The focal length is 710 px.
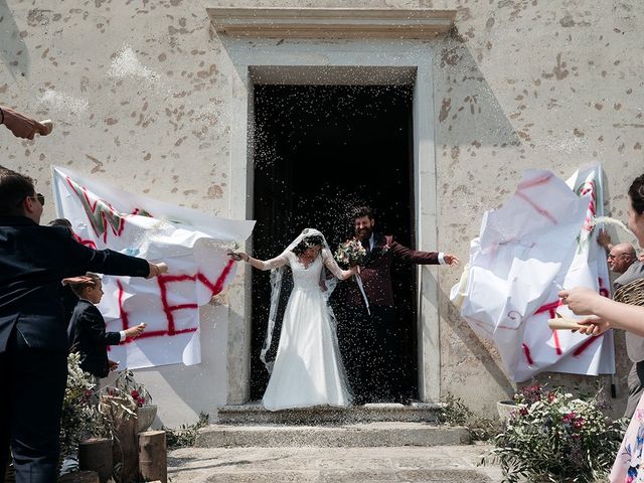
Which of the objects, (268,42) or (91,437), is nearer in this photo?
(91,437)

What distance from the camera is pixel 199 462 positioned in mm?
4973

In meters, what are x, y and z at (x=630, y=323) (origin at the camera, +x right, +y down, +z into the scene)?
(0.76, 0.20, 1.76)

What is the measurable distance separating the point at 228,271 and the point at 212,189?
2.63ft

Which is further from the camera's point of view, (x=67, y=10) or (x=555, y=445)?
(x=67, y=10)

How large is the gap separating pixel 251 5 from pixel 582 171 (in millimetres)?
3289

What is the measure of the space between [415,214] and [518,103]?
1.35 m

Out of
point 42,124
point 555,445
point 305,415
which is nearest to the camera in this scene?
point 42,124

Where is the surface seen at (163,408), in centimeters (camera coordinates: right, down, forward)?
(-135, 142, 606)

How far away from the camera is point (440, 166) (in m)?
6.31

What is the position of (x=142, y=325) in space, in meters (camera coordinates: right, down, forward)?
(-1.19, 0.55, 4.70)

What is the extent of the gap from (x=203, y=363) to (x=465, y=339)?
2.26 metres

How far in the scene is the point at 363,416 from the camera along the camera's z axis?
5.85 m

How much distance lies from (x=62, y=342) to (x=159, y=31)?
4.27 meters

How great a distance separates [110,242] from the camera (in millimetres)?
6000

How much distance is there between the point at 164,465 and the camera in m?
4.02

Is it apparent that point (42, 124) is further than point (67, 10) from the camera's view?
No

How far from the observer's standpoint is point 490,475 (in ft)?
14.4

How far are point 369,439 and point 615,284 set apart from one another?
2.31 metres

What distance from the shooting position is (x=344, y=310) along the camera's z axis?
6.72 metres

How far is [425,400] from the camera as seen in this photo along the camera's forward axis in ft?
19.9

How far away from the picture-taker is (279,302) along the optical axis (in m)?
6.61

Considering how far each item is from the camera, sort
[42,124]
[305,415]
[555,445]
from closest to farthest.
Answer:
[42,124] < [555,445] < [305,415]
